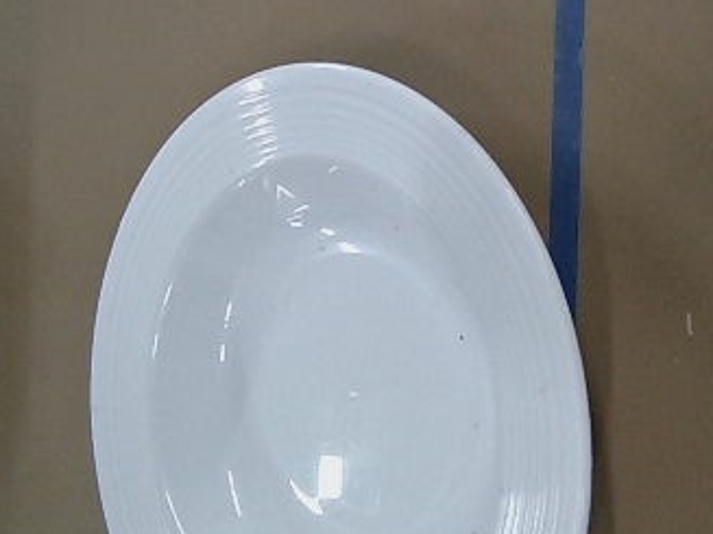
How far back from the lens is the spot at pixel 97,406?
I'd estimate 40.0 cm.
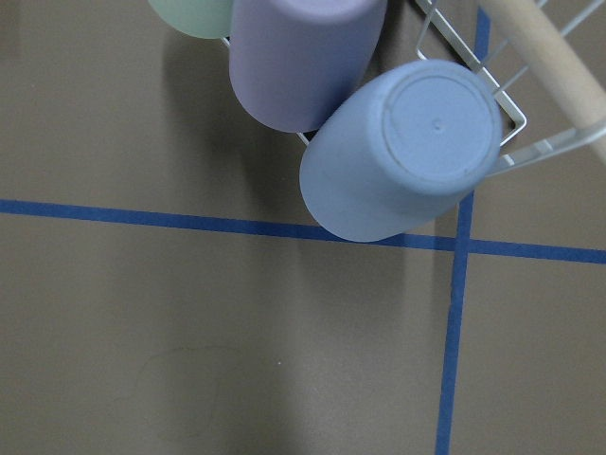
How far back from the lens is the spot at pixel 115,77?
I'd estimate 31.8 cm.
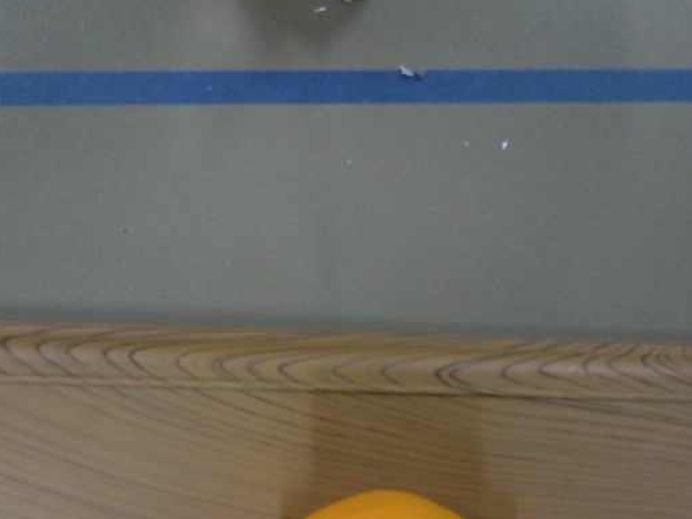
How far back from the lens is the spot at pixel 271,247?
I'd estimate 18.5 cm.
